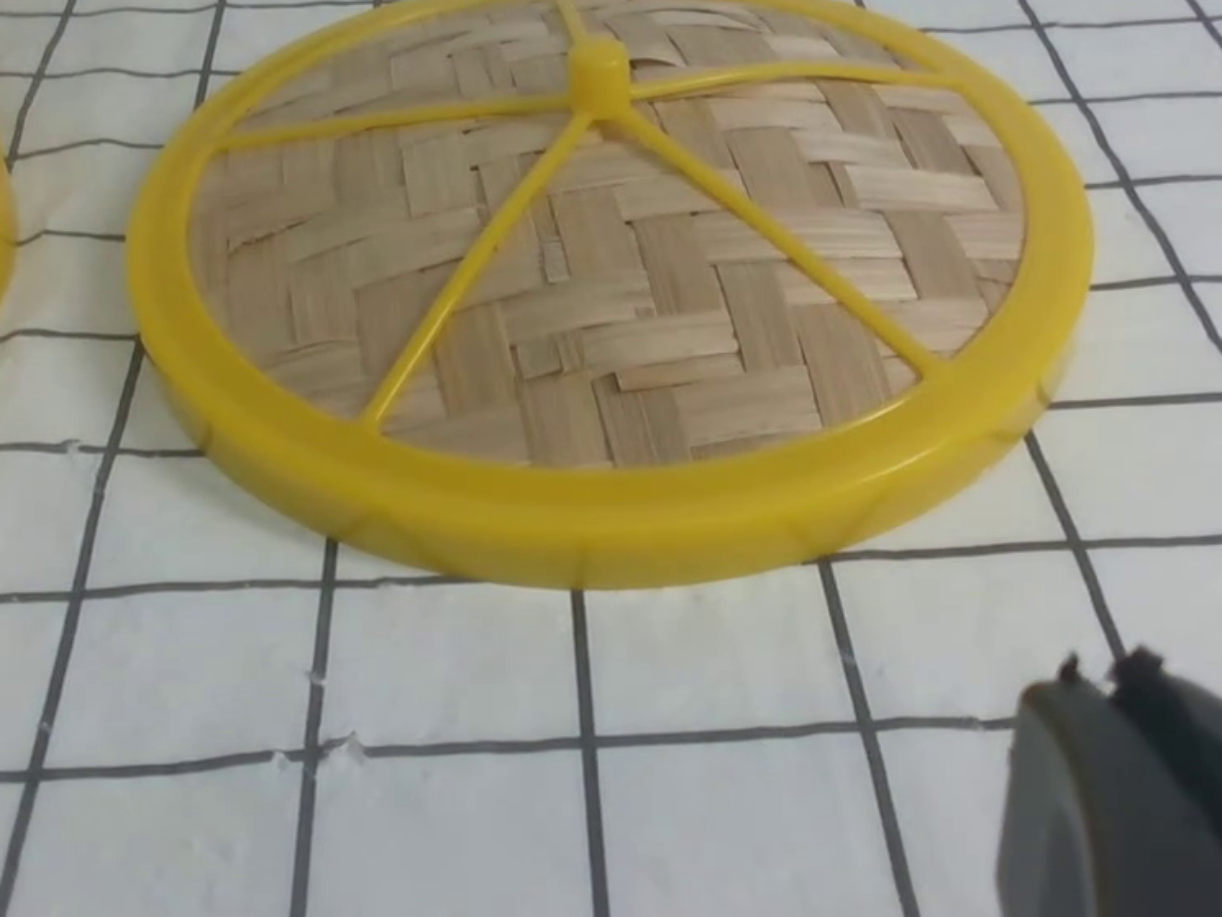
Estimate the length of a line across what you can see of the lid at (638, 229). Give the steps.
Real size ≈ 18.9 cm
Edges: (189, 229), (1025, 229)
Apparent size = 1025 - 189 = 836 px
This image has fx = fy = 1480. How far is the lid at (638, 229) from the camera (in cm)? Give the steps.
Distance from the camera = focal length * real size / apparent size = 1480 * 18.9 / 836 = 33.5 cm
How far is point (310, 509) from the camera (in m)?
0.297
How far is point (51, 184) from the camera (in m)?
0.399
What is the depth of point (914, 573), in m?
0.286
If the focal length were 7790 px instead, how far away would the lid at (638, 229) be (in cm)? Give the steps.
Distance from the camera = focal length * real size / apparent size = 7790 * 18.9 / 836 = 176.1 cm
